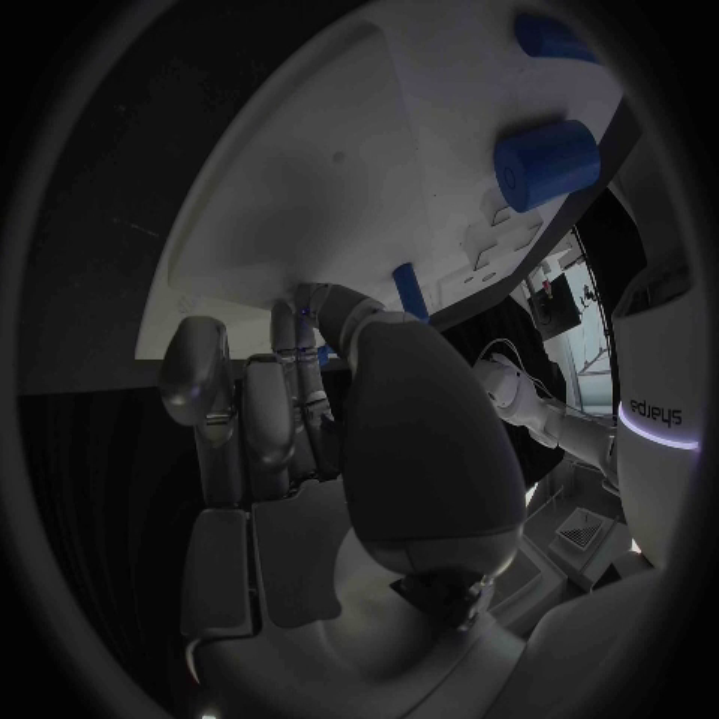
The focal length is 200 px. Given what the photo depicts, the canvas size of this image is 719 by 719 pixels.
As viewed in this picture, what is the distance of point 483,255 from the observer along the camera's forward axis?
144 mm

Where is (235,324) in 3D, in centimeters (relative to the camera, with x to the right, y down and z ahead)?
(-9.5, -2.3, 14.8)

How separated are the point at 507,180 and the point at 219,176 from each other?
132 mm

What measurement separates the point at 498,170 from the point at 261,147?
116mm

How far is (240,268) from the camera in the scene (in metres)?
0.089

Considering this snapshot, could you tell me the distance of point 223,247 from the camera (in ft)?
0.240

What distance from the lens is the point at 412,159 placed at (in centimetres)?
6.8

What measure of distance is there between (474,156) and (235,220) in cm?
11.3

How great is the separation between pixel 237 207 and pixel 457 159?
100 millimetres

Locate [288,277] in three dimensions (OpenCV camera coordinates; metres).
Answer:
(-0.038, -0.038, 0.113)

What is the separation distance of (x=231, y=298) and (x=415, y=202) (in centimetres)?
11.3

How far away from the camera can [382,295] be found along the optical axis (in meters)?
0.192

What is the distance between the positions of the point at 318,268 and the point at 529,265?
0.422m

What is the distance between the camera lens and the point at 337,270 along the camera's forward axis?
0.416 feet

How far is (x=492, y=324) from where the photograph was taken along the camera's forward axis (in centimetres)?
113.5

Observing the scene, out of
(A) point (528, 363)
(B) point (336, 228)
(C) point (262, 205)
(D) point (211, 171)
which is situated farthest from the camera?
(A) point (528, 363)

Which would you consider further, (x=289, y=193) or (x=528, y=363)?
(x=528, y=363)

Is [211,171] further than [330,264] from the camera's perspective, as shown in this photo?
No

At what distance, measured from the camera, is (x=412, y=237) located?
121 mm

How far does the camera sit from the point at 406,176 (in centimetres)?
7.6

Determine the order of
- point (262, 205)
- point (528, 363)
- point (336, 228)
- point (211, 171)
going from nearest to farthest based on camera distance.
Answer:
point (211, 171) → point (262, 205) → point (336, 228) → point (528, 363)

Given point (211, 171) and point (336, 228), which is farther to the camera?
point (336, 228)

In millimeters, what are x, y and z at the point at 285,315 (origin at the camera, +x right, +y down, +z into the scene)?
(-45, -23, 129)
